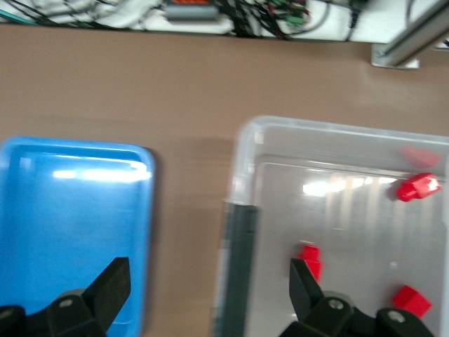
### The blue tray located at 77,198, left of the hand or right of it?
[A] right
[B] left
B

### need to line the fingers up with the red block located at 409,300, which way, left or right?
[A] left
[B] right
B

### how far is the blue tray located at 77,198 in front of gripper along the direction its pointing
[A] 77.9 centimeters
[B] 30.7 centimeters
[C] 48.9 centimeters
B

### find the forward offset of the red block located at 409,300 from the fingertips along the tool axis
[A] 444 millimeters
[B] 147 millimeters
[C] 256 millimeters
C

